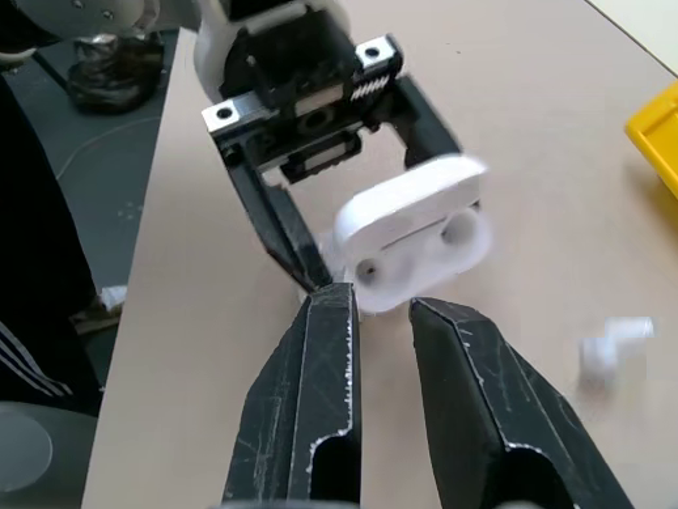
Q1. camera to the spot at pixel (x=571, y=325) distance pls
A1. ~236 millimeters.

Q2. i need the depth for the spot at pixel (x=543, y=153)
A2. ~327 millimeters.

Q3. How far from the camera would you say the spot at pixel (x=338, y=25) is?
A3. ~189 millimeters.

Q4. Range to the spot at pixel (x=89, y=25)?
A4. ~230 millimeters.

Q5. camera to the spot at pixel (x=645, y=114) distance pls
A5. ~284 millimeters.

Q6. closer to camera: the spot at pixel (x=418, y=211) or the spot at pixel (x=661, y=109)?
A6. The spot at pixel (x=418, y=211).

